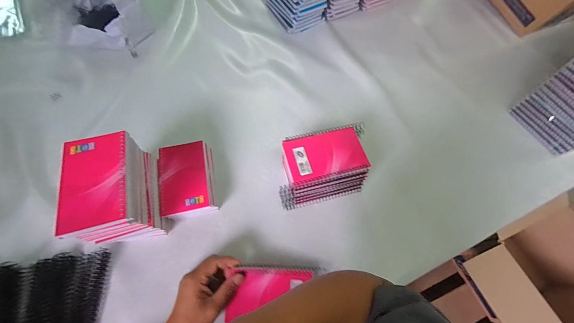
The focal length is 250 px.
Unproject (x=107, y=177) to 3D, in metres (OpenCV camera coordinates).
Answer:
(-0.234, 0.021, 0.326)

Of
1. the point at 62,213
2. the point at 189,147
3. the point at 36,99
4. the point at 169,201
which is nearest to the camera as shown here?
the point at 62,213

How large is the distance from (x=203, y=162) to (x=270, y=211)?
15.0cm

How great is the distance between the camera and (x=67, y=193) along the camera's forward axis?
31.9 cm

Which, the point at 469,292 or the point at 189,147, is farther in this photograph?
the point at 469,292

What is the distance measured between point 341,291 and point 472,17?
2.820 feet

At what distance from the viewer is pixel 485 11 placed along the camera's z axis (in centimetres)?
71.4

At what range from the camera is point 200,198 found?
42.3 cm

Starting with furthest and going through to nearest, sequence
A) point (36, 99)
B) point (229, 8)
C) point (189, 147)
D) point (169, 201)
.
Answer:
1. point (229, 8)
2. point (36, 99)
3. point (189, 147)
4. point (169, 201)

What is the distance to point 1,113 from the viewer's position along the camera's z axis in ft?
1.81

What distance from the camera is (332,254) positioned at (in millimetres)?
435

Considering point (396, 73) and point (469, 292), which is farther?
point (469, 292)

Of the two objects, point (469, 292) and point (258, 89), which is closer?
point (258, 89)

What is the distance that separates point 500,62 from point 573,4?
167mm

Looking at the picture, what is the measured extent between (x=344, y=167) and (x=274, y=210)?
15.0 cm

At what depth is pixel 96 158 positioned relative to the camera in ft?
1.10

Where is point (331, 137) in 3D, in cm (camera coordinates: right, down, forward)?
(7.8, -4.2, 43.8)

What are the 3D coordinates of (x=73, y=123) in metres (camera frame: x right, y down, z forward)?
(-0.494, -0.088, 0.580)

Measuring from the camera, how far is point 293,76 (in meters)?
0.60

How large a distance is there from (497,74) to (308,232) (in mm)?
604

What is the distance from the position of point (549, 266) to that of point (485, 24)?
878 millimetres

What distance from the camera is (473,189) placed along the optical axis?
45.3 centimetres

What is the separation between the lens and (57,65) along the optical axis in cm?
61.8
